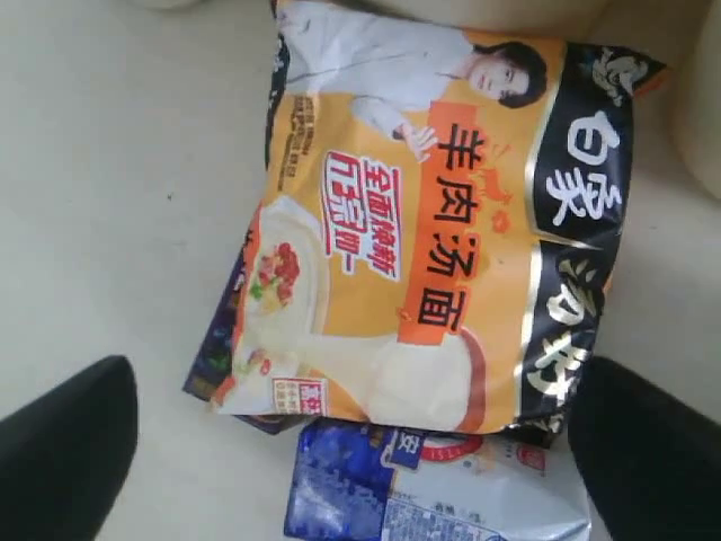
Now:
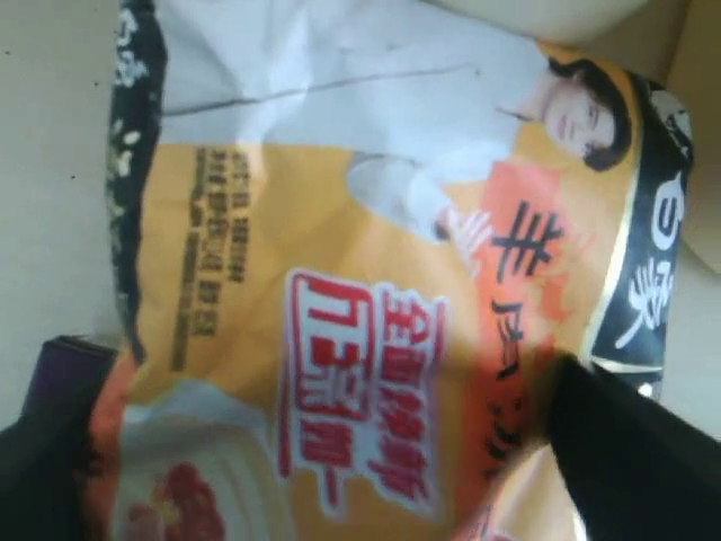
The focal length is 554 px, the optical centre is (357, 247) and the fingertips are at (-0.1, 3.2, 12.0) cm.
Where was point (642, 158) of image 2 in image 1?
[556, 101]
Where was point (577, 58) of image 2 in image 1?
[504, 41]
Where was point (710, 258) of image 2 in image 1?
[711, 185]
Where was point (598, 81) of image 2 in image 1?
[520, 54]
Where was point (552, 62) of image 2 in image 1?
[476, 46]
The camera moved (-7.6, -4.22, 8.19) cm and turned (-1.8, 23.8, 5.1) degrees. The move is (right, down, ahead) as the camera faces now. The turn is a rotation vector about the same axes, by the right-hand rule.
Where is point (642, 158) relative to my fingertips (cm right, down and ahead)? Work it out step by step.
In image 1: (556, 101)
Lens distortion: small
Without the rotation = (556, 101) rotated by (1.8, -23.8, -5.1) degrees = (305, 84)
Shift in x = 305 - 642 = -337 px
Pixels from centre = 305 - 357 = -52 px
Depth = (focal length * move right - pixels from centre * move ahead) / shift = (554 * (-7.6) - (-52) * 8.19) / (-337) = (-4210.4 - (-425.88)) / (-337) = -3784.52 / (-337) = 11.2 cm
Right of the camera = (x - centre x) * depth / focal length = (642 - 357) * 11.2 / 554 = 5.8 cm
Down from the camera = (y - centre y) * depth / focal length = (158 - 247) * 11.2 / 554 = -1.8 cm
Offset = (right, down, depth) - fingertips = (5.8, -1.8, 11.2) - (-0.1, 3.2, 12.0) = (5.9, -5.0, -0.8) cm
If I closed now, would that point be between the fingertips? no
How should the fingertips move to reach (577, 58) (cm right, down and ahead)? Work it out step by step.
In image 1: (504, 41)
Lens distortion: small
Without the rotation = (504, 41) rotated by (1.8, -23.8, -5.1) degrees = (251, 22)
Shift in x = 251 - 577 = -326 px
Pixels from centre = 251 - 357 = -106 px
Depth = (focal length * move right - pixels from centre * move ahead) / shift = (554 * (-7.6) - (-106) * 8.19) / (-326) = (-4210.4 - (-868.14)) / (-326) = -3342.26 / (-326) = 10.3 cm
Right of the camera = (x - centre x) * depth / focal length = (577 - 357) * 10.3 / 554 = 4.1 cm
Down from the camera = (y - centre y) * depth / focal length = (58 - 247) * 10.3 / 554 = -3.5 cm
Offset = (right, down, depth) - fingertips = (4.1, -3.5, 10.3) - (-0.1, 3.2, 12.0) = (4.2, -6.7, -1.7) cm
If I closed now, would that point be between the fingertips? no
